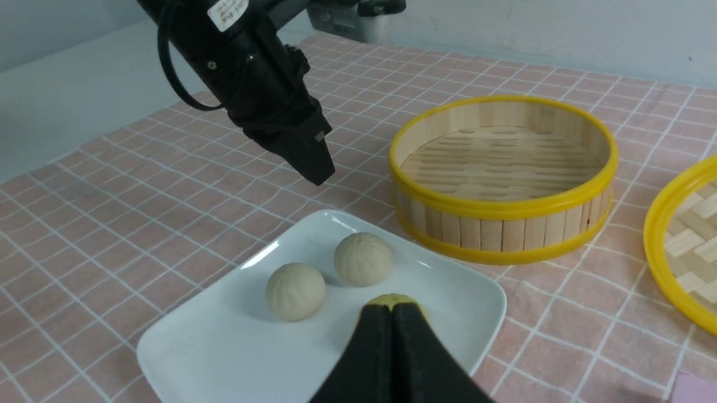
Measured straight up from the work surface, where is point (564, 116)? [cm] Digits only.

5.6

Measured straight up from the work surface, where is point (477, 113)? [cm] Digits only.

5.3

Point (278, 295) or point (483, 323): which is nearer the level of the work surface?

point (483, 323)

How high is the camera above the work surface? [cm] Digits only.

33.7

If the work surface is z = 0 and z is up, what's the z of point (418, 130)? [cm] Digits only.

6.4

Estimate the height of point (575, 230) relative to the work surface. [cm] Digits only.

2.2

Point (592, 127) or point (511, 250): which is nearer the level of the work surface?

point (511, 250)

